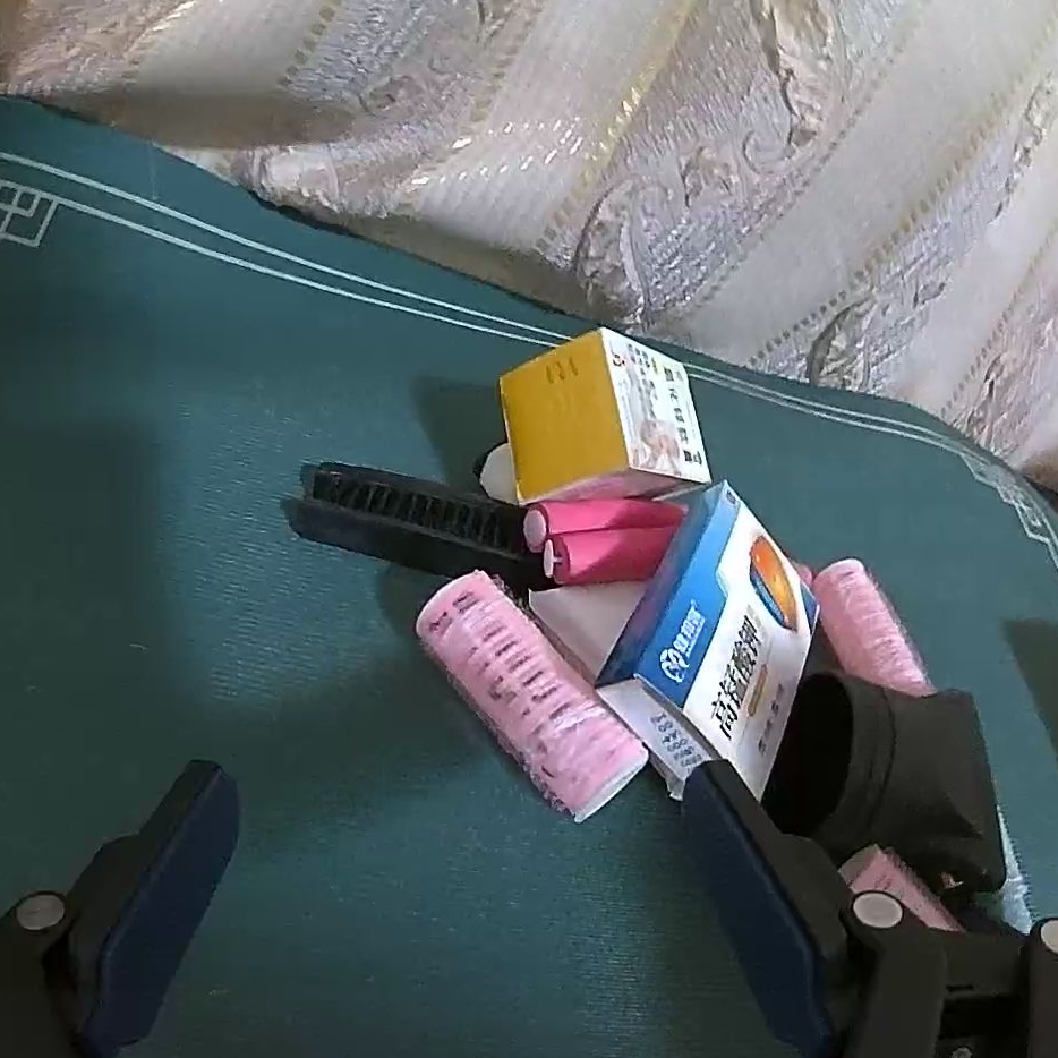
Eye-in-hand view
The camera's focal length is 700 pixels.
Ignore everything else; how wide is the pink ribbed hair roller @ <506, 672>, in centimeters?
2.5 centimeters

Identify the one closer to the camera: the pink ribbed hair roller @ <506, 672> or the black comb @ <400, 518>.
The pink ribbed hair roller

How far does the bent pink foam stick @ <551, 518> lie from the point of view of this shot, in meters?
0.209 meters

